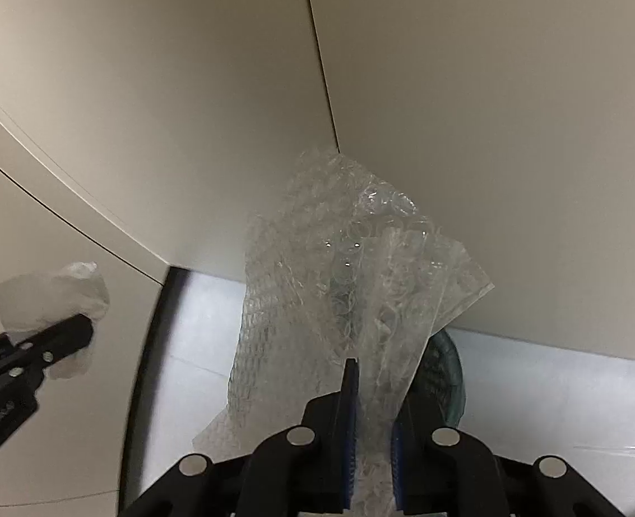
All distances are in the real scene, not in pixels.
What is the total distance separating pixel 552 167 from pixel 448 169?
6.6 centimetres

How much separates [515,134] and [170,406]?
0.793 metres

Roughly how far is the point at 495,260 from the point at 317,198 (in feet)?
0.686

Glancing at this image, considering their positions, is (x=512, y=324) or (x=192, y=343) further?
(x=192, y=343)

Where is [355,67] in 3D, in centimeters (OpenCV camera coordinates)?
(1.5, -9.5, 15.2)

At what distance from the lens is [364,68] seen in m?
0.151

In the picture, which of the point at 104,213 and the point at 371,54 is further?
the point at 104,213

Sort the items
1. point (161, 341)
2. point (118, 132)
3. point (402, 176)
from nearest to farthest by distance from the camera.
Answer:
point (402, 176) → point (118, 132) → point (161, 341)

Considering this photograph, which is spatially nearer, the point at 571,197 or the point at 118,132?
the point at 571,197

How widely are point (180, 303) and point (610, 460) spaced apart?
3.348 feet

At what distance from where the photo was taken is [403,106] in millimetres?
166

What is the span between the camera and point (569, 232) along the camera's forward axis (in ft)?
0.669

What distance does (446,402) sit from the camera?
1.167 feet

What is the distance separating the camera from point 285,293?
0.151m

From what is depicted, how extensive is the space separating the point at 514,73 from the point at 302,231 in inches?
4.74

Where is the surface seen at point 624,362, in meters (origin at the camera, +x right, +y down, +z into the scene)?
(0.639, 0.212, 0.488)

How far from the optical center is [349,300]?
0.445 ft

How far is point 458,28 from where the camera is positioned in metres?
0.111

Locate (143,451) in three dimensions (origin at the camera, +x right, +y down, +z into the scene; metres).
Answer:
(-0.435, 0.433, 0.652)

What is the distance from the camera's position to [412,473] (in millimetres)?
64

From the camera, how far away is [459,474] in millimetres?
56

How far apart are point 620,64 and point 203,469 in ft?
0.646

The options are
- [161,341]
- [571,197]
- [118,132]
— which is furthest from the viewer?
[161,341]
